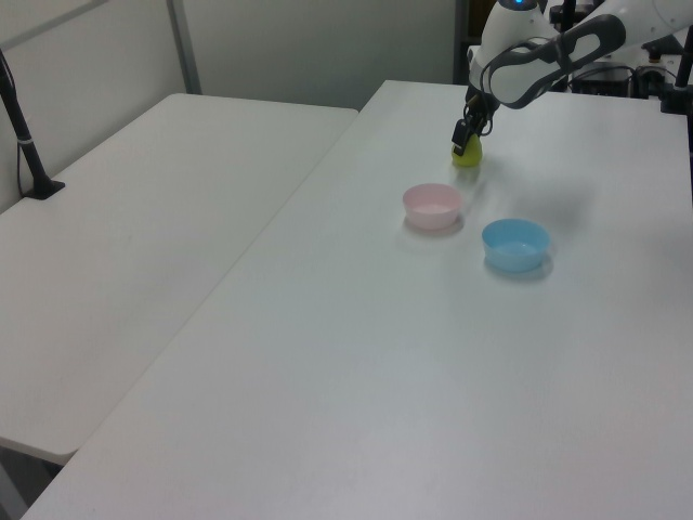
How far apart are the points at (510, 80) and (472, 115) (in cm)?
22.3
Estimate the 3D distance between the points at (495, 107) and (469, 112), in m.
0.053
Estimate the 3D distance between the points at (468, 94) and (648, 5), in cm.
42.1
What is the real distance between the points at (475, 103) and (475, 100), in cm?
0.7
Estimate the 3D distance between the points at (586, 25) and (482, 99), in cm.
31.5
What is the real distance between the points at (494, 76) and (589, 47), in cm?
17.4
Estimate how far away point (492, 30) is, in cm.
122.0
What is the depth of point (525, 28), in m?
1.194
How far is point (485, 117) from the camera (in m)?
1.414
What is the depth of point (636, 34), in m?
1.017
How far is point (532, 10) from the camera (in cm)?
118.1
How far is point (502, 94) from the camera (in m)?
1.170
